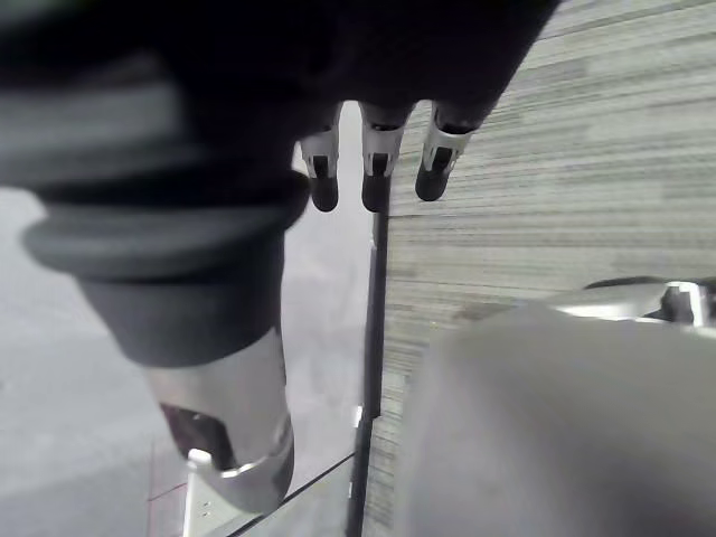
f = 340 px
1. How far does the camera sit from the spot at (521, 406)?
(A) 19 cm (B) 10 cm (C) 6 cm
A
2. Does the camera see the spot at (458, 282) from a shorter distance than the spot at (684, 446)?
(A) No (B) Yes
A
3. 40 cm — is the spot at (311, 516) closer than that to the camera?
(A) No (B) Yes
A
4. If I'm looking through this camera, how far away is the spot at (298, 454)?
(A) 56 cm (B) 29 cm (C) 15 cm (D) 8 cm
A
